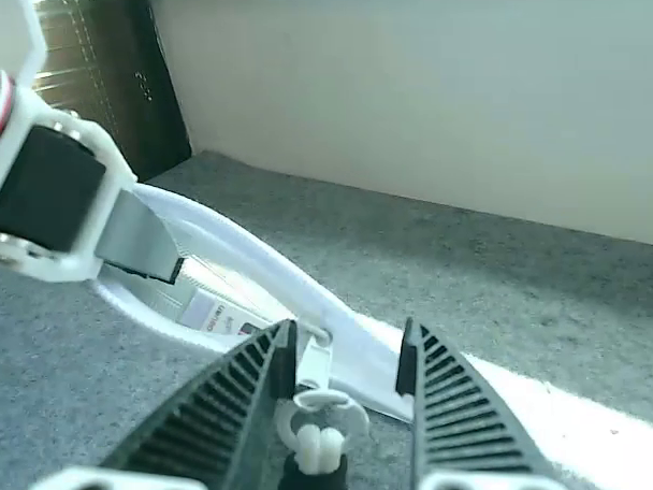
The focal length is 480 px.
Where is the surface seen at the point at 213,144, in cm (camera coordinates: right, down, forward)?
(-17.4, -15.4, 74.5)

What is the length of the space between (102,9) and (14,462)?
0.572 metres

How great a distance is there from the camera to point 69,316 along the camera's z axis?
0.453 meters

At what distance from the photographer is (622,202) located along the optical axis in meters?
0.418

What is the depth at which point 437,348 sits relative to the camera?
0.112 m

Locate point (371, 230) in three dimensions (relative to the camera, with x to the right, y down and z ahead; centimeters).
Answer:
(4.7, -1.5, 50.4)

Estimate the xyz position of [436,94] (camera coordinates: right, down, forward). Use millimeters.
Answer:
(108, -148, 475)

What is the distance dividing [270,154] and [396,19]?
0.272 meters

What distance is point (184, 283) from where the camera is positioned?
19.3 centimetres

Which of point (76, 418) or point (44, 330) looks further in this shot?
point (44, 330)

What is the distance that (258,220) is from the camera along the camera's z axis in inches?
21.93

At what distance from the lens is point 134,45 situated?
0.689 meters

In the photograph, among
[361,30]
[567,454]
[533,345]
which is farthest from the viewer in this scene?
[361,30]

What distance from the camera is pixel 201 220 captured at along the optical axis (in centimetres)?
17.4

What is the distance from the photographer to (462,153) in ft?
1.607

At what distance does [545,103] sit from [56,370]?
1.519 ft

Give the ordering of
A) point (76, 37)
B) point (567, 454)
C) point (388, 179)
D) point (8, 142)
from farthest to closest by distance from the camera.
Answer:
point (76, 37), point (388, 179), point (567, 454), point (8, 142)

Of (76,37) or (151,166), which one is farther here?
(151,166)

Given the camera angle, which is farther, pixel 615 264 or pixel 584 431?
pixel 615 264

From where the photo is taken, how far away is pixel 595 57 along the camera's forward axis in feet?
1.235

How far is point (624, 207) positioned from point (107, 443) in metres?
0.446

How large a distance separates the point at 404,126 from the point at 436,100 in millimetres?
48

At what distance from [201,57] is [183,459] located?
0.666 metres
